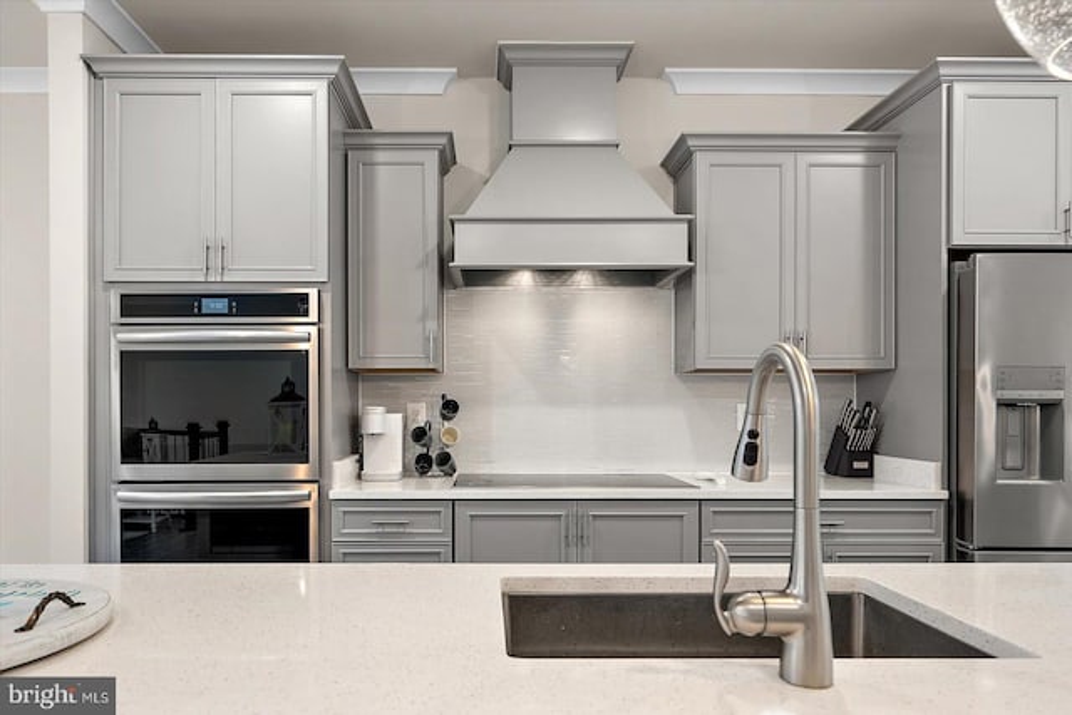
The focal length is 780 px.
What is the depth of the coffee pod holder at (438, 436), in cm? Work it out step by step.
Edge pixels: (442, 394), (438, 475)
True size ≈ 36.4 cm
Size in pixels = sqrt((442 - 438)^2 + (475 - 394)^2) = 81 px
Depth = focal length * true size / size in pixels = 780 * 36.4 / 81 = 350.5 cm
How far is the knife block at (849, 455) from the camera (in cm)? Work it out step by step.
Edge pixels: (840, 426), (840, 477)
True size ≈ 22.2 cm
Size in pixels = 477 - 426 = 51 px
Depth = focal length * true size / size in pixels = 780 * 22.2 / 51 = 339.5 cm
